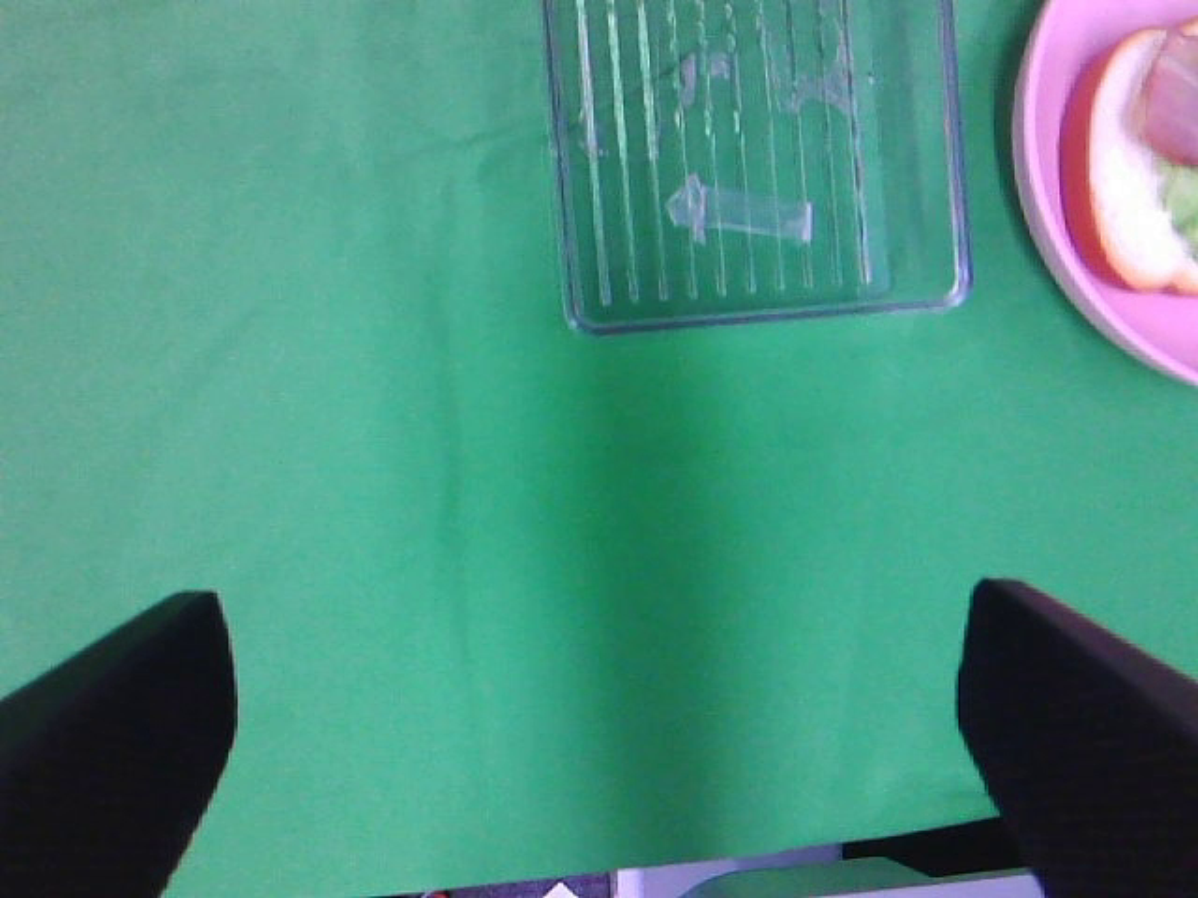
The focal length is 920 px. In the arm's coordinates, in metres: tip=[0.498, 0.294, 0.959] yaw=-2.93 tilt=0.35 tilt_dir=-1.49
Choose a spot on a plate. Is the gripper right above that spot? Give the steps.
Plate: at (1154, 326)
Going straight down, the gripper lands at: (553, 481)
Gap right in the picture ≈ 0.220 m
Gap up in the picture ≈ 0.061 m
Picture right, in the arm's axes = (cos(yaw), sin(yaw)) = (cos(-2.93), sin(-2.93)) = (-0.978, -0.210)
Picture up, in the arm's axes = (-sin(yaw), cos(yaw)) = (0.210, -0.978)
Move = gap right · picture right + gap up · picture up = 0.220 · (-0.978, -0.210) + 0.061 · (0.210, -0.978) = (-0.202, -0.106) m
Goal = tip + move = (0.498, 0.294) + (-0.202, -0.106) = (0.296, 0.188) m
Length of the move = √((-0.202)² + (-0.106)²) = 0.228 m
Lined up (within 0.02 m)? 0.228 ≥ 0.02, so no
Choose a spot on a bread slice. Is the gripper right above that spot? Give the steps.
Bread slice: at (1120, 225)
Going straight down, the gripper lands at: (553, 481)
Gap right in the picture ≈ 0.203 m
Gap up in the picture ≈ 0.097 m
Picture right, in the arm's axes = (cos(yaw), sin(yaw)) = (cos(-2.93), sin(-2.93)) = (-0.978, -0.210)
Picture up, in the arm's axes = (-sin(yaw), cos(yaw)) = (0.210, -0.978)
Move = gap right · picture right + gap up · picture up = 0.203 · (-0.978, -0.210) + 0.097 · (0.210, -0.978) = (-0.178, -0.137) m
Goal = tip + move = (0.498, 0.294) + (-0.178, -0.137) = (0.320, 0.157) m
Length of the move = √((-0.178)² + (-0.137)²) = 0.225 m
Lined up (within 0.02 m)? 0.225 ≥ 0.02, so no
